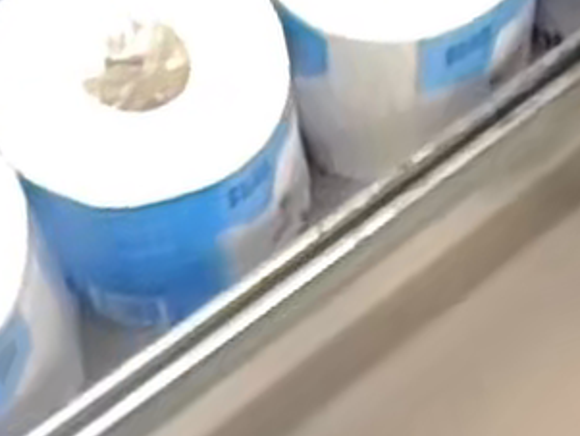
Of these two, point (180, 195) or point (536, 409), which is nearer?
point (180, 195)

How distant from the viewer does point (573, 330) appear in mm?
597

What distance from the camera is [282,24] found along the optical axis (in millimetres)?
562

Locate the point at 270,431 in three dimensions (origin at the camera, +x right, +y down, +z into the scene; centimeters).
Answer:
(-0.7, 8.2, 59.9)

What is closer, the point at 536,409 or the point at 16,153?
the point at 16,153

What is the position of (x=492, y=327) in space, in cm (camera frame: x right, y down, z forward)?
(7.9, 4.2, 60.1)

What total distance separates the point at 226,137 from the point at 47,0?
0.289 ft

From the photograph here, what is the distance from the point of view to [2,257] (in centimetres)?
52.3

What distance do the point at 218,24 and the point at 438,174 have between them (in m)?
0.10

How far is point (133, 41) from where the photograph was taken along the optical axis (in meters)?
0.56

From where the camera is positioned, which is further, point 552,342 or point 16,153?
point 552,342

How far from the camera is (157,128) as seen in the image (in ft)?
1.79

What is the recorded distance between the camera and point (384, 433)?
0.61m

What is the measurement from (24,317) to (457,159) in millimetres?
167

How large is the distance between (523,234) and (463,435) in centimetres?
8.8

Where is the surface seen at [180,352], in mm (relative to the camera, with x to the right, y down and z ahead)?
(-38, 47, 542)

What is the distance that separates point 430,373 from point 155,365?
4.82 inches

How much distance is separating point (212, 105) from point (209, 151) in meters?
0.02

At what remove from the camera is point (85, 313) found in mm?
617

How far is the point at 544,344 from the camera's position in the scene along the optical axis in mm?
600

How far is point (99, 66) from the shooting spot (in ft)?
1.82
